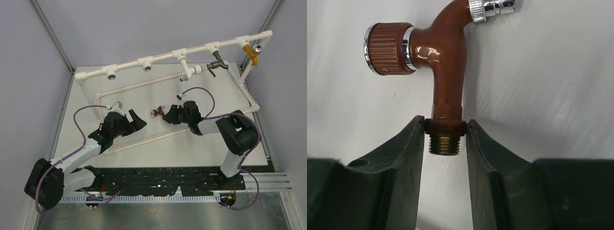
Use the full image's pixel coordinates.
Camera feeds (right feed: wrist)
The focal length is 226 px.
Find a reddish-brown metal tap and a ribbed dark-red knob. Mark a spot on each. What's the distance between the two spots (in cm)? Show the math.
Reddish-brown metal tap: pixel (445, 56), depth ≈ 13.8 cm
Ribbed dark-red knob: pixel (386, 48), depth ≈ 14.5 cm
Difference across the image ≈ 3.9 cm
Depth difference = 14.5 − 13.8 = 0.7 cm
Total distance = √(difference across the image² + depth difference²) = √(3.9² + 0.7²) = 4.0 cm
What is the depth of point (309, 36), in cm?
29.2
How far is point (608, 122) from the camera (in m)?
0.117
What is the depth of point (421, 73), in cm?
18.8
